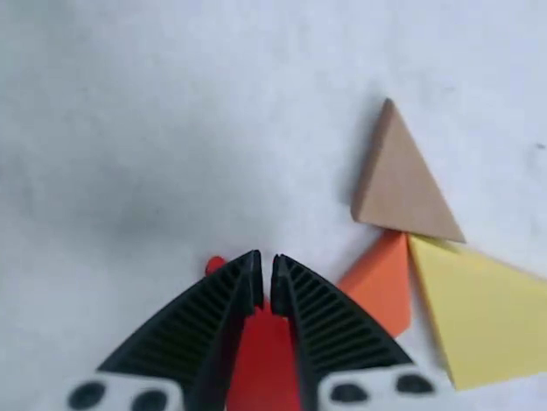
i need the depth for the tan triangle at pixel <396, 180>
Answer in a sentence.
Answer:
From the lens, the tan triangle at pixel <396, 180> is about 4.2 inches away.
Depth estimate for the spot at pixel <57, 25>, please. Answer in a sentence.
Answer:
The distance between the lens and the spot at pixel <57, 25> is 4.0 inches.
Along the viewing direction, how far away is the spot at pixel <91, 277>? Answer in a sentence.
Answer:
Relative to the camera, the spot at pixel <91, 277> sits at a depth of 5.5 inches.
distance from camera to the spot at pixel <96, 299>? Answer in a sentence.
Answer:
The spot at pixel <96, 299> is at a depth of 5.6 inches.
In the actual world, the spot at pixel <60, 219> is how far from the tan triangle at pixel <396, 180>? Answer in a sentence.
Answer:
The direct distance between the spot at pixel <60, 219> and the tan triangle at pixel <396, 180> works out to 4.1 inches.
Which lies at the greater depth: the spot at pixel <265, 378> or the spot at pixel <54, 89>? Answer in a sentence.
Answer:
Between the spot at pixel <54, 89> and the spot at pixel <265, 378>, the one that lies farther from the camera is the spot at pixel <265, 378>.
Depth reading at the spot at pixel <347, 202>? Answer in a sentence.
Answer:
Looking through the camera, the spot at pixel <347, 202> is about 4.7 inches away.
